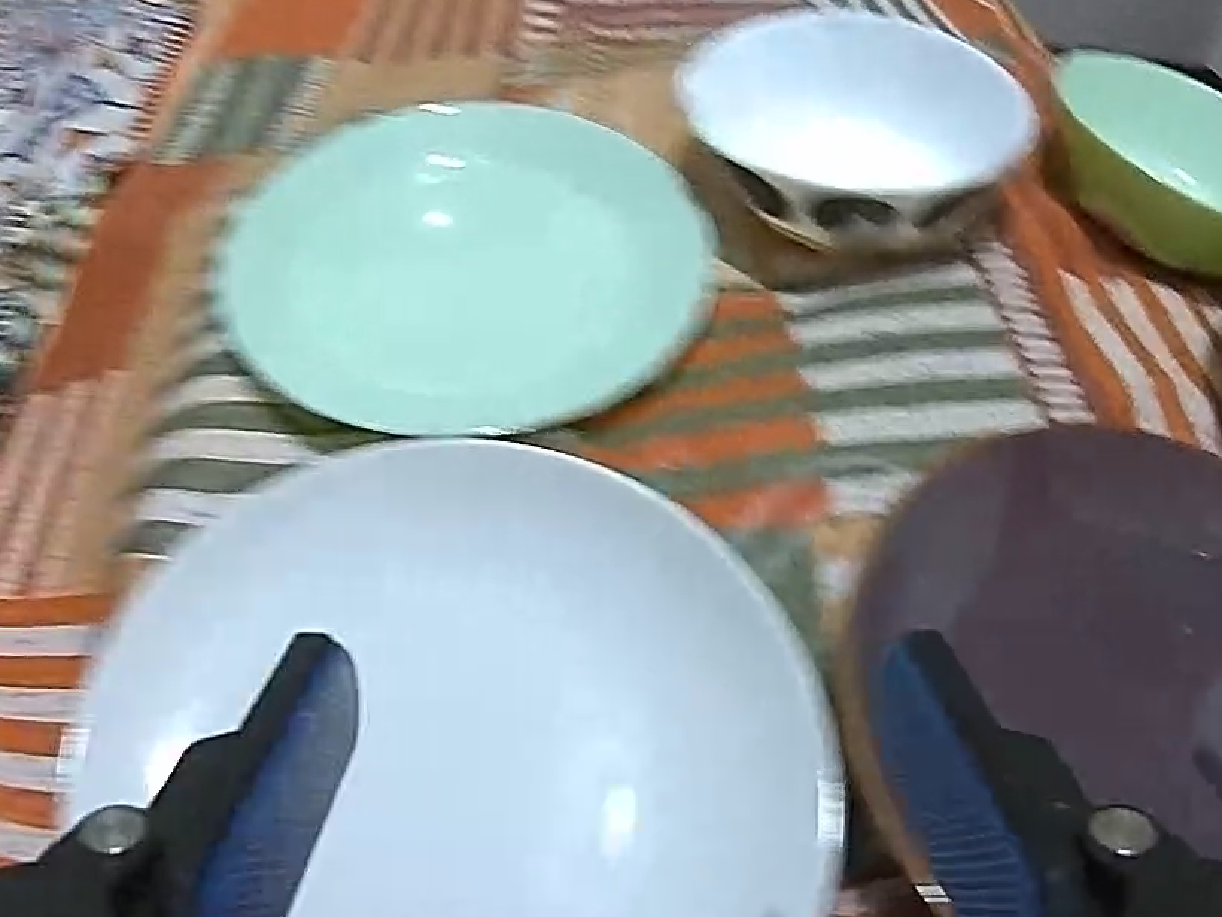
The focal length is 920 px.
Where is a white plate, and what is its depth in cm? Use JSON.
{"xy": [565, 892], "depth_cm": 19.6}
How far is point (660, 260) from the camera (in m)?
0.34
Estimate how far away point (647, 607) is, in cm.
23.6
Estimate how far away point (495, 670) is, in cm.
23.4
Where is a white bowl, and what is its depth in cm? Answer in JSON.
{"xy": [863, 124], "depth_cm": 39.4}
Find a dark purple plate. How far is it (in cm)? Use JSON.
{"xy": [1145, 609], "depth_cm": 23.2}
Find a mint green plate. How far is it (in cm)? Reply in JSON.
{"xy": [483, 266], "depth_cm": 34.6}
